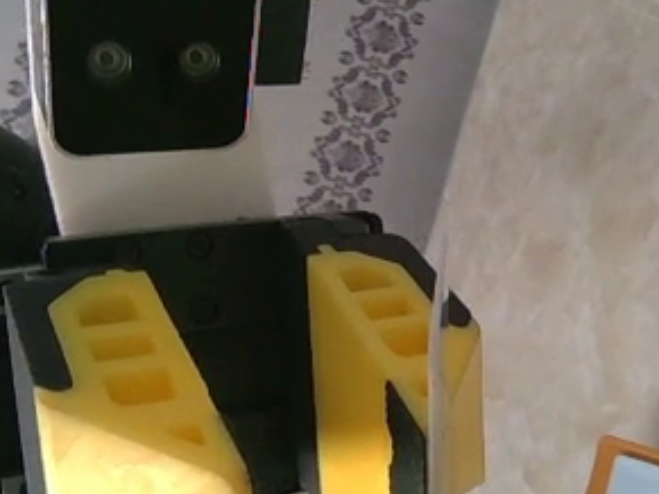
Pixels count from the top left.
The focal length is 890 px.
From where the picture was taken, point column 508, row 284 is about 24.2 in away.
Taking depth into account, point column 508, row 284 and point column 245, row 486 are 19.6 in apart.
Of point column 32, row 191 and point column 483, row 30, the one farther from the camera is point column 483, row 30.
The distance of point column 612, row 118 from point column 229, row 282 is about 15.4 in.
Point column 392, row 26 and point column 612, row 118 differ in depth, and the closer of them is point column 612, row 118.
The real-world distance between point column 32, row 191 and point column 483, row 30 is approximately 27.3 in.
